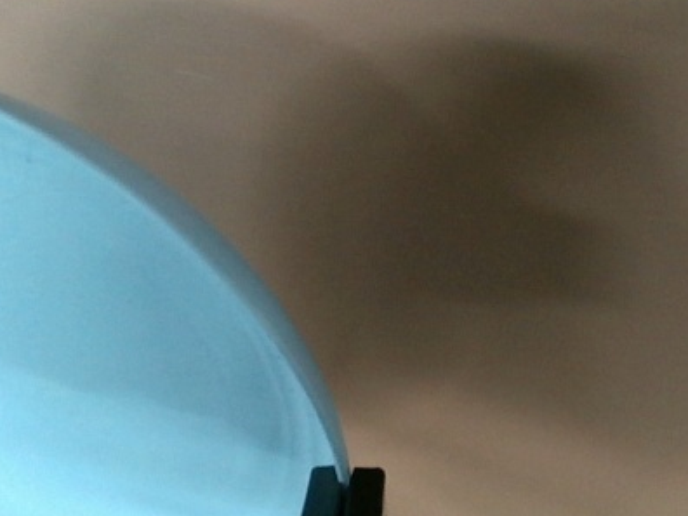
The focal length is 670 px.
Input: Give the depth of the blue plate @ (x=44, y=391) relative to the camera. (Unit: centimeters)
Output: 19.3
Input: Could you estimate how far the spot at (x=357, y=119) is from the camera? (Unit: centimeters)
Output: 22.6
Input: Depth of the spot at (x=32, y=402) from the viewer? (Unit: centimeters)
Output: 19.6
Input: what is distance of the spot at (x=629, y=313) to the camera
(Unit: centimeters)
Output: 20.6
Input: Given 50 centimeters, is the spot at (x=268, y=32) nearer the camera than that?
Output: yes
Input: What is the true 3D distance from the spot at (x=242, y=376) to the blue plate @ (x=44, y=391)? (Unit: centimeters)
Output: 6.4
